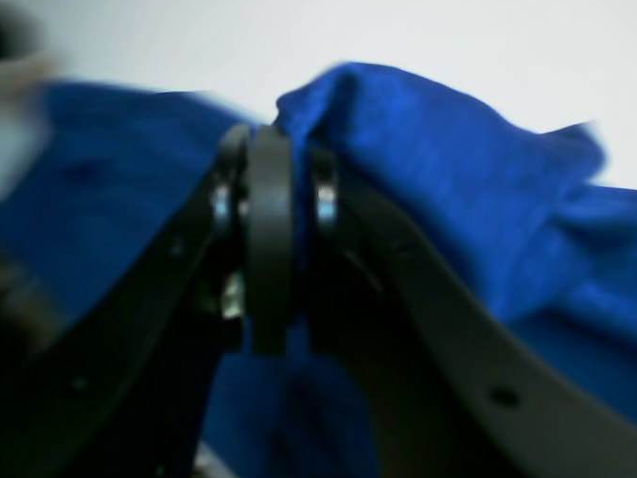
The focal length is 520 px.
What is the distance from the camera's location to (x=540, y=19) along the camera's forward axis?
34.1 cm

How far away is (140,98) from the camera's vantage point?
1.348 ft

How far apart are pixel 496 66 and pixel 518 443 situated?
330 mm

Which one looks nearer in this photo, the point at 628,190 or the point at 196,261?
the point at 196,261

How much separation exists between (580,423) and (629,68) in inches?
12.84

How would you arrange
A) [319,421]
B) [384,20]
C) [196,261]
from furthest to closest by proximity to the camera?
[384,20] > [319,421] > [196,261]

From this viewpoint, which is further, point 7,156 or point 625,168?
point 7,156

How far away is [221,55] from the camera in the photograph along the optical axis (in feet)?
1.361

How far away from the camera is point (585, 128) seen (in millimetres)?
309

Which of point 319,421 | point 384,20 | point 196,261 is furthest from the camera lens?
point 384,20

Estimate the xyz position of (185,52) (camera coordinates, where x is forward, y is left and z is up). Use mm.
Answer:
(427, 113, 159)

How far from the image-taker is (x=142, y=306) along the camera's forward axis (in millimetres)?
71

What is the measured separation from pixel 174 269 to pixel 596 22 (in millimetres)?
349

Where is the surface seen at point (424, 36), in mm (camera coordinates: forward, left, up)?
(363, -74, 143)

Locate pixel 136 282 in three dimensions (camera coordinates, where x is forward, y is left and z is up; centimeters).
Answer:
(7.6, 2.7, -0.6)

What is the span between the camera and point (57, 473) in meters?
0.047

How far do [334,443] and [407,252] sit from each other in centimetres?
22.6

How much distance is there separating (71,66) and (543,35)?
398 mm

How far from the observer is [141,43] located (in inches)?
17.63

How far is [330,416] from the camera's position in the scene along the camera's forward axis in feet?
0.922

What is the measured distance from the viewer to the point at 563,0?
34.1cm

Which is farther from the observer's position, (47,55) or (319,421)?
(47,55)

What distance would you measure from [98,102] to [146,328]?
41.2cm
